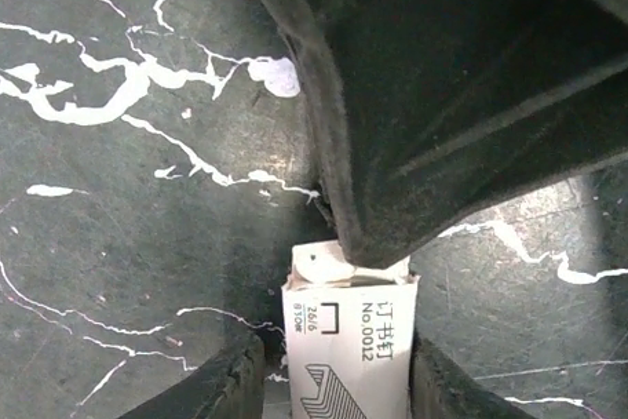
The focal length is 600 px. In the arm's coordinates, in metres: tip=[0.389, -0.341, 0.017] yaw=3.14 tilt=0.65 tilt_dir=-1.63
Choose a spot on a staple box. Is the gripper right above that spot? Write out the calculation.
Staple box: pixel (350, 407)
Going straight down, the gripper lands at: (334, 345)
Offset right in the image ≈ 0.003 m
Offset up in the image ≈ -0.007 m
Image right, in the arm's axes = (cos(yaw), sin(yaw)) = (cos(3.14), sin(3.14)) = (-1.000, 0.002)
Image up, in the arm's axes = (-sin(yaw), cos(yaw)) = (-0.002, -1.000)
Move = offset right × image right + offset up × image up = 0.003 × (-1.000, 0.002) + (-0.007) × (-0.002, -1.000) = (-0.003, 0.007) m
Goal = tip + move = (0.389, -0.341) + (-0.003, 0.007) = (0.386, -0.334) m
Distance to move = √((-0.003)² + 0.007²) = 0.008 m
Lined up (within 0.02 m)? 0.008 < 0.02, so yes
